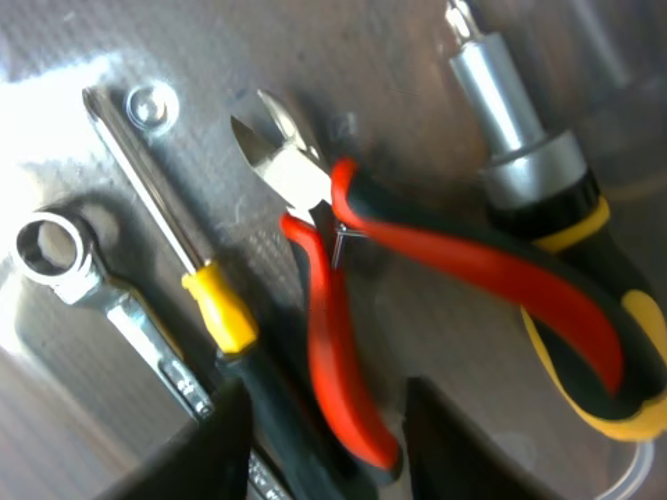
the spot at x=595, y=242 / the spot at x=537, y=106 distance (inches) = 1.5
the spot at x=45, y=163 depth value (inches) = 4.6
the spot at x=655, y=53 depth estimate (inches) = 4.6
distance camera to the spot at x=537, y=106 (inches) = 4.7
